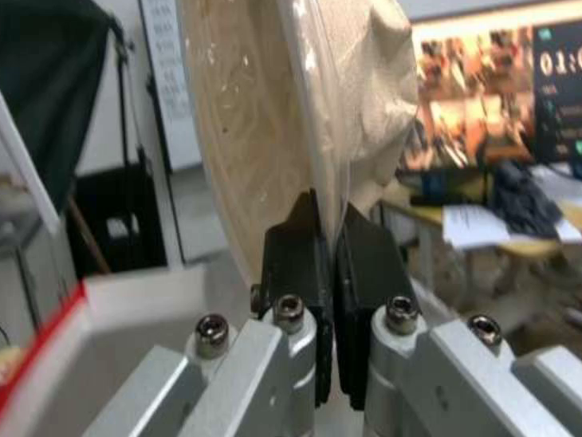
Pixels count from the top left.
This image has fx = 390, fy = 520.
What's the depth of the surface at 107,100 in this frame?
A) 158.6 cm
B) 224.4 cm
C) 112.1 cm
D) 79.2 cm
B) 224.4 cm
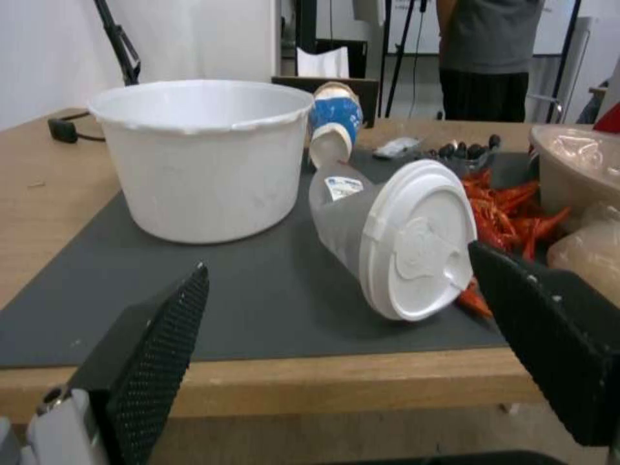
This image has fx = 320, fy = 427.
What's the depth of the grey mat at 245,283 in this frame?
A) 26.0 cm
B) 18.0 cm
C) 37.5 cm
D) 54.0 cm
A) 26.0 cm
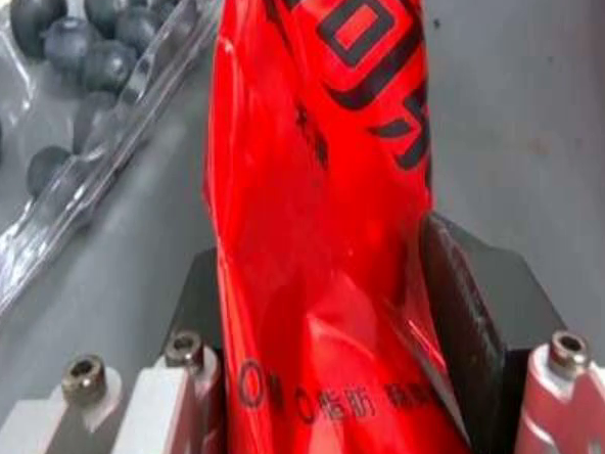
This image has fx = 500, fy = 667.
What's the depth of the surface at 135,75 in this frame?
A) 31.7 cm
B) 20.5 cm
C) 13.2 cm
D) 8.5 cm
C) 13.2 cm
